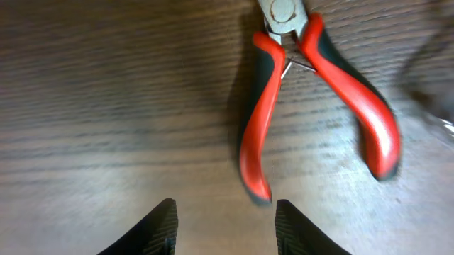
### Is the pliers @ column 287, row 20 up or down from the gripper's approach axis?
Move up.

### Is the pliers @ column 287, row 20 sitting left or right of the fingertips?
That's right.

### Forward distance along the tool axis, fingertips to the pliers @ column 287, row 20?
0.011 m along the approach axis.

